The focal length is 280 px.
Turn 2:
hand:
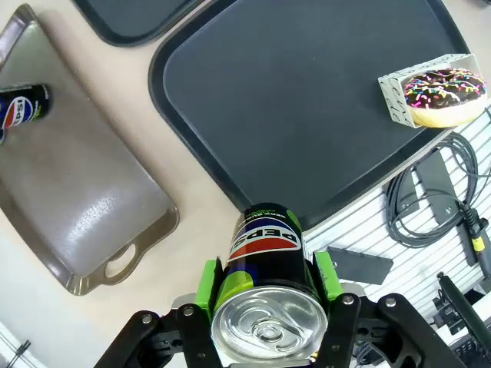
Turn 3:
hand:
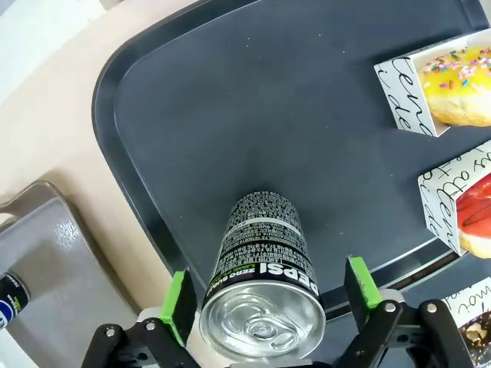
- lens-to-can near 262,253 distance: 119 mm
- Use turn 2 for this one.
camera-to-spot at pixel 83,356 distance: 509 mm
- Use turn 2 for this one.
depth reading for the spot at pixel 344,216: 493 mm
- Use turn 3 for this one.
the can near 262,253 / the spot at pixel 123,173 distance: 137 mm
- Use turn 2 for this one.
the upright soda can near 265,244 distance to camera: 132 mm
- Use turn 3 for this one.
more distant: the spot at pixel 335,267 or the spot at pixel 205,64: the spot at pixel 335,267
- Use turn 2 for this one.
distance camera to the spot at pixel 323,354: 68 mm
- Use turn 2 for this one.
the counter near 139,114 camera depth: 301 mm
